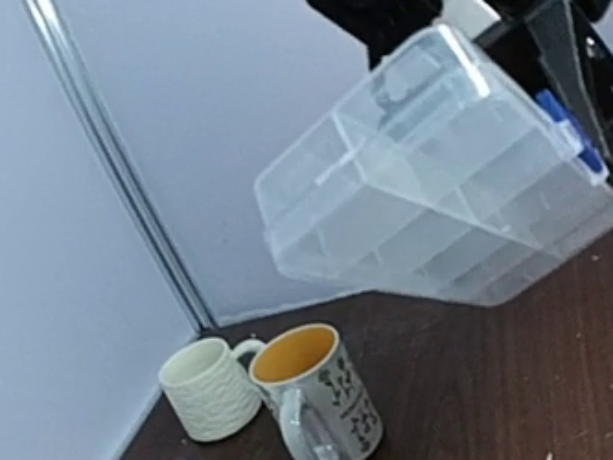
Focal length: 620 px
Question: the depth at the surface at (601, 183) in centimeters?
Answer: Around 16.2 cm.

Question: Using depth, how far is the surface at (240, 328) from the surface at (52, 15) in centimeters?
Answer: About 56.6 cm, straight-line.

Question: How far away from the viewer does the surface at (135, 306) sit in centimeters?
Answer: 89.9 cm, roughly.

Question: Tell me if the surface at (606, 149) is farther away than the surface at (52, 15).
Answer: No.

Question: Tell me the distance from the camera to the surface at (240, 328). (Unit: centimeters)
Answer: About 93.7 cm.

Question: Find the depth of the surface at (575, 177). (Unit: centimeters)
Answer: 15.0 cm, roughly.

